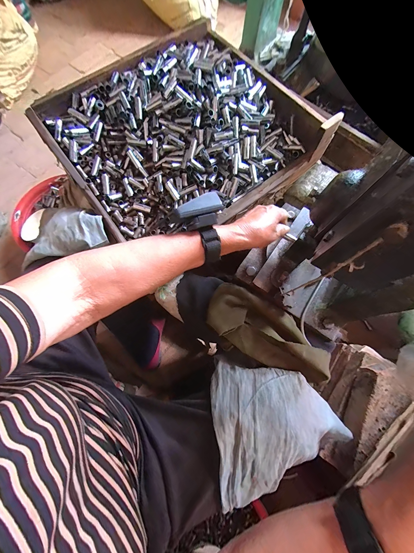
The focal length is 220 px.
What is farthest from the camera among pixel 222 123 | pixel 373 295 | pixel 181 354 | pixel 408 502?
pixel 181 354

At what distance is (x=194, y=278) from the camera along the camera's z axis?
0.47m

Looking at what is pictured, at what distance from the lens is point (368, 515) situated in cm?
18.8

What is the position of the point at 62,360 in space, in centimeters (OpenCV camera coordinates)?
(-25.4, 14.8, 39.1)

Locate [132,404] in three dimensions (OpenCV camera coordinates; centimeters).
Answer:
(-13.4, 23.0, 39.9)

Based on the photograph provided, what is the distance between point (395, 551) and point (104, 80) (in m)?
0.74

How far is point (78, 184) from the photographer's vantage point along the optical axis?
43.4 cm

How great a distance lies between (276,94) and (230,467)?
2.191 ft

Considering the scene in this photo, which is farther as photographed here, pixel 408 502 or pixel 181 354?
pixel 181 354

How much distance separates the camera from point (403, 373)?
252 millimetres

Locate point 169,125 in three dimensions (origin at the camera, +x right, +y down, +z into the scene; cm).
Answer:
(-7.4, -29.9, 44.2)

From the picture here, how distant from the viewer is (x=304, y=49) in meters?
0.61

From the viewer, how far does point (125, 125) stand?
447mm

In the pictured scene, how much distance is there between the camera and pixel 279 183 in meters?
0.44

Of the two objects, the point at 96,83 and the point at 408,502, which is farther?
the point at 96,83

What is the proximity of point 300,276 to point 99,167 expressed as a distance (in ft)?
1.52

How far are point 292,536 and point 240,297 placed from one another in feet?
0.97

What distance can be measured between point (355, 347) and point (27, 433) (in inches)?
25.77

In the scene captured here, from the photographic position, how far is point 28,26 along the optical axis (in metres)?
1.14

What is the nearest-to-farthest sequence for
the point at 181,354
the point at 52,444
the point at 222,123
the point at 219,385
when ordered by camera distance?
the point at 52,444
the point at 219,385
the point at 222,123
the point at 181,354

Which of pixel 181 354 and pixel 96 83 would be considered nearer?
pixel 96 83

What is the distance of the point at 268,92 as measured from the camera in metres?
0.46

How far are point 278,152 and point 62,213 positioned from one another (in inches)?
18.41
